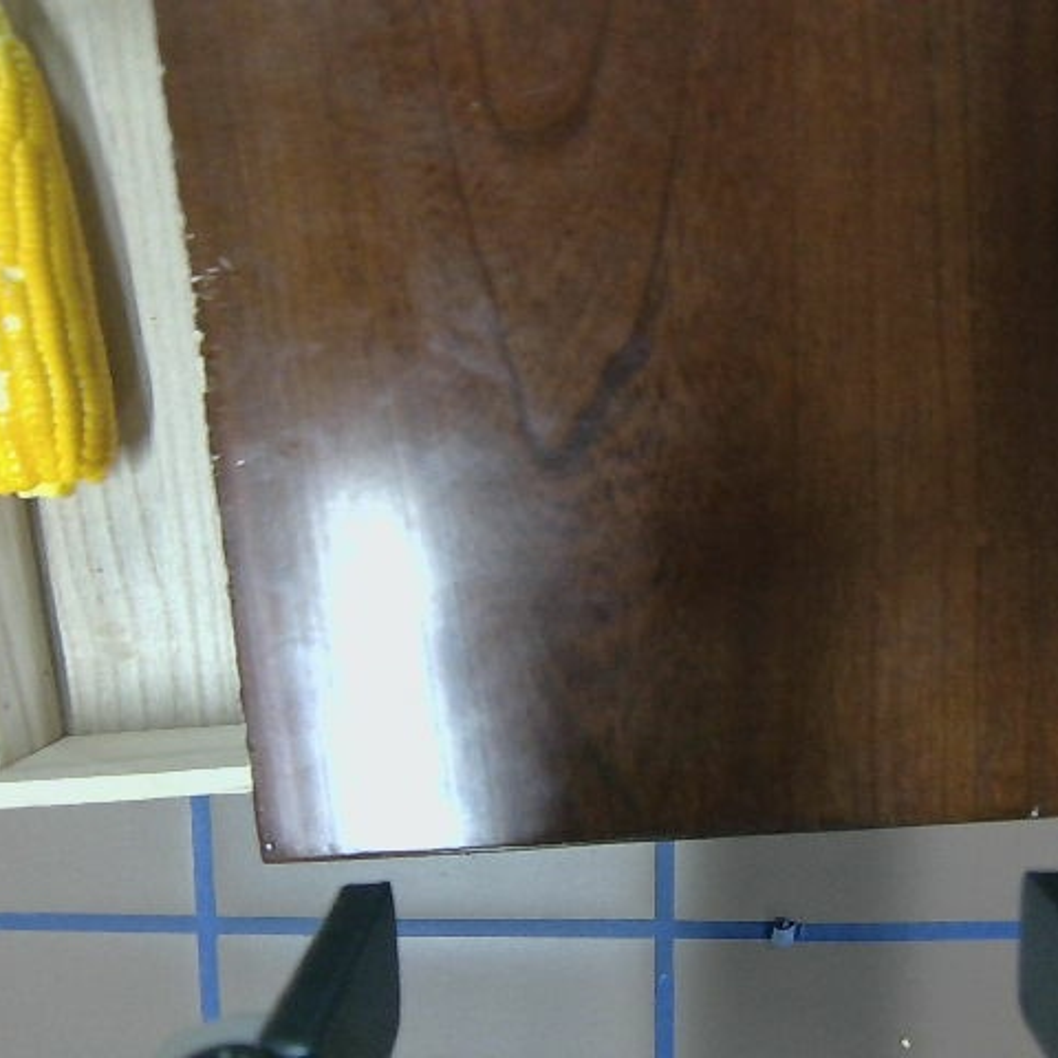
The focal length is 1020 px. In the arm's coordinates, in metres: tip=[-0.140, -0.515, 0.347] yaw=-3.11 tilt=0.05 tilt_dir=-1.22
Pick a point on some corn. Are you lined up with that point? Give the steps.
Corn: at (20, 347)
Going straight down, the gripper lands at: (673, 692)
Gap right in the image ≈ -0.214 m
Gap up in the image ≈ 0.111 m
Image right, in the arm's axes = (cos(yaw), sin(yaw)) = (cos(-3.11), sin(-3.11)) = (-1.000, -0.032)
Image up, in the arm's axes = (-sin(yaw), cos(yaw)) = (0.032, -1.000)
Move = gap right × image right + gap up × image up = -0.214 × (-1.000, -0.032) + 0.111 × (0.032, -1.000) = (0.218, -0.104) m
Target = tip + move = (-0.140, -0.515) + (0.218, -0.104) = (0.078, -0.619) m
Distance to move = √(0.218² + (-0.104)²) = 0.242 m
Lined up (within 0.02 m)? 0.242 ≥ 0.02, so no
